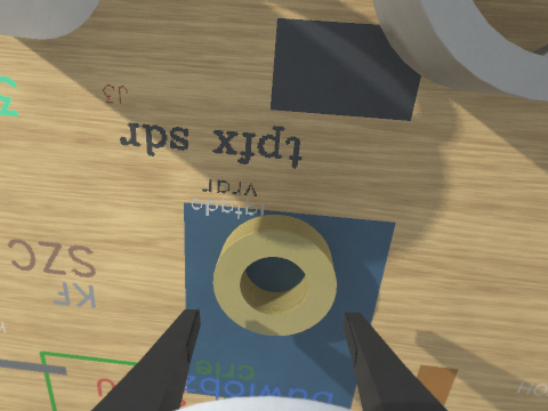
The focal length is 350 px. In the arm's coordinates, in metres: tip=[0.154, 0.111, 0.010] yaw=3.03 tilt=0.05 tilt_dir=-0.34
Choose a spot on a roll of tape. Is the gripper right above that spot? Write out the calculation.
Roll of tape: pixel (268, 304)
Spot straight below the gripper: (274, 275)
Offset right in the image ≈ -0.002 m
Offset up in the image ≈ -0.010 m
Image right, in the arm's axes = (cos(yaw), sin(yaw)) = (cos(3.03), sin(3.03)) = (-0.994, 0.111)
Image up, in the arm's axes = (-sin(yaw), cos(yaw)) = (-0.111, -0.994)
Move = offset right × image right + offset up × image up = -0.002 × (-0.994, 0.111) + (-0.010) × (-0.111, -0.994) = (0.003, 0.010) m
Target = tip + move = (0.154, 0.111) + (0.003, 0.010) = (0.157, 0.121) m
Length of the move = √(0.003² + 0.010²) = 0.010 m
Lined up (within 0.02 m)? 0.010 < 0.02, so yes
